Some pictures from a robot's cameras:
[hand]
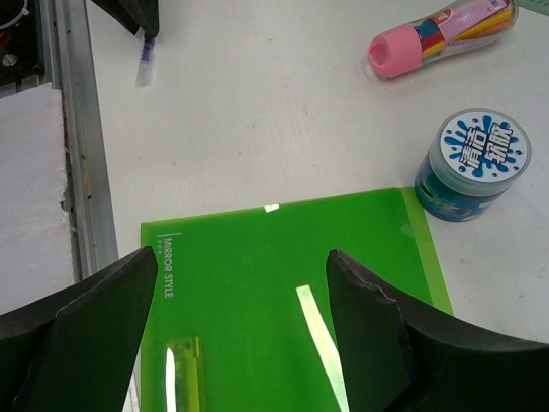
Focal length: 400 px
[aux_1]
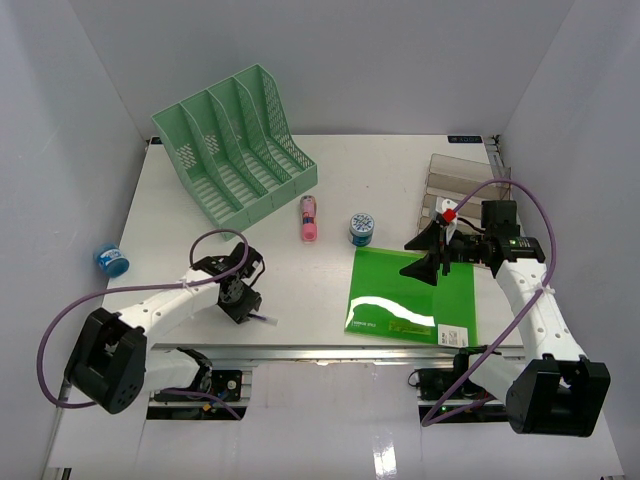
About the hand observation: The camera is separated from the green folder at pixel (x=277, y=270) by 33 centimeters.
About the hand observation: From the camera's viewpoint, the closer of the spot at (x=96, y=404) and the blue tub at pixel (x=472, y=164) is the spot at (x=96, y=404).
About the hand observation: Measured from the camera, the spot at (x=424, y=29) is 37 centimeters away.
